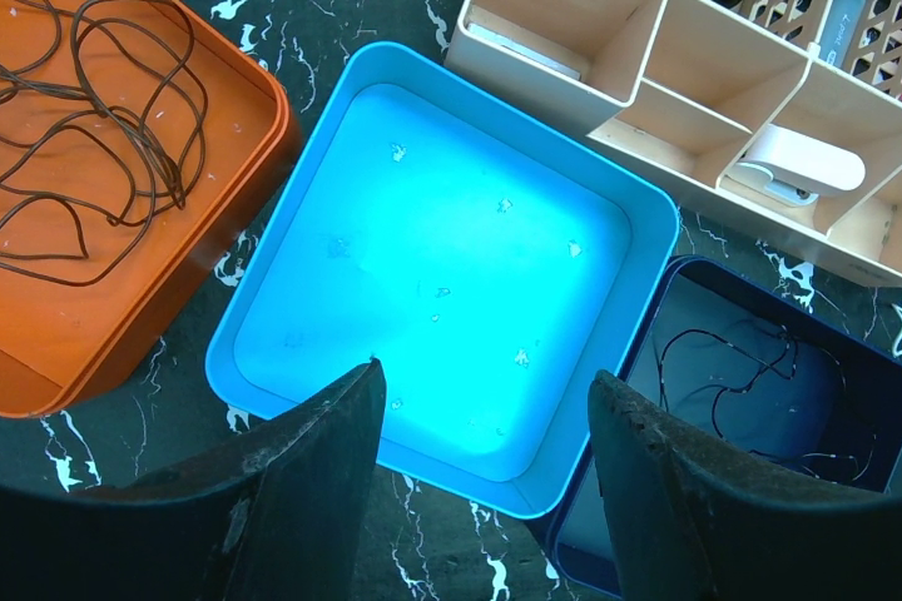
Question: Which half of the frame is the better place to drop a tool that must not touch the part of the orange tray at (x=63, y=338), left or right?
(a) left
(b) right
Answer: b

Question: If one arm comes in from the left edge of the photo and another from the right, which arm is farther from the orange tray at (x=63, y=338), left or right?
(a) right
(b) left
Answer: a

